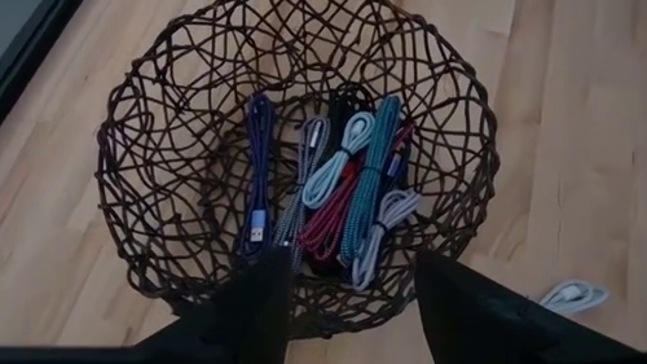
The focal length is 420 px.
What's the z-distance of the spot at x=571, y=69 from the camera? Give it in m. Round it. Return JSON. Answer: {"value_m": 0.47}
Need to know the nearer one: the spot at x=520, y=198 or the spot at x=488, y=324. Return JSON. Answer: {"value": "spot at x=488, y=324"}
Judging by depth only, is the spot at x=42, y=338 nearer to the viewer than the spot at x=483, y=206? Return JSON. Answer: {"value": false}
Checking: how far is the spot at x=536, y=38 from my camera right now? Give it in m. Round it. Return JSON. Answer: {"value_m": 0.49}
Where along the depth axis is the spot at x=500, y=196, counting from the camera? Give it in m. Round it. Return JSON. Answer: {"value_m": 0.42}
Find the real distance, not the image one, between the spot at x=536, y=38 and the spot at x=500, y=196. Give it in m. Round it. Return JSON. Answer: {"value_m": 0.21}
